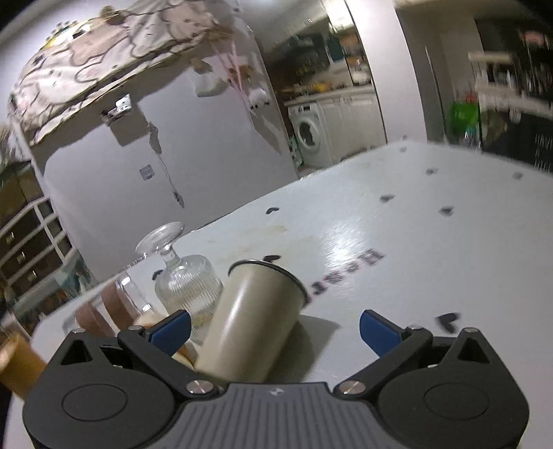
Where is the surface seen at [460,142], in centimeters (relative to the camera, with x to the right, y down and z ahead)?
(125.9, -74.7, 129.4)

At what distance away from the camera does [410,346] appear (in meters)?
0.079

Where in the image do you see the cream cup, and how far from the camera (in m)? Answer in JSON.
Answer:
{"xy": [254, 321], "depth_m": 0.201}

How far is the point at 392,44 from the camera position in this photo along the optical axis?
120.4cm

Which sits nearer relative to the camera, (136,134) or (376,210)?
(376,210)

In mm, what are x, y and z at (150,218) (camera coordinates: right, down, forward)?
(-556, -149, 1049)

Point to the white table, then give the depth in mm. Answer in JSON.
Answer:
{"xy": [397, 242], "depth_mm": 312}

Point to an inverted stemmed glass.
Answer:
[183,276]

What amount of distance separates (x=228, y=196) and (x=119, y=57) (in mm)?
838

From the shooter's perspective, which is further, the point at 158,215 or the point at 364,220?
the point at 158,215

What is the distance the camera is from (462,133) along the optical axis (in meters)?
1.379

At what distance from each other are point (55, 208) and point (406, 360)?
127.9 cm

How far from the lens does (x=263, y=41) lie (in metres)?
2.487

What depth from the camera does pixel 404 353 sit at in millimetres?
75

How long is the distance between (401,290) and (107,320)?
0.356 m

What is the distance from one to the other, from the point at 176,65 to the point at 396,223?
1.069 m

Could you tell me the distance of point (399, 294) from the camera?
0.244m

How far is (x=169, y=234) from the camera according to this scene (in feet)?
0.802

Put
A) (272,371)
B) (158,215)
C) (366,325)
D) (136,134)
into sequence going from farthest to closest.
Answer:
(158,215), (136,134), (272,371), (366,325)

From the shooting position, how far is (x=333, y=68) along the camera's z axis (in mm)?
2375
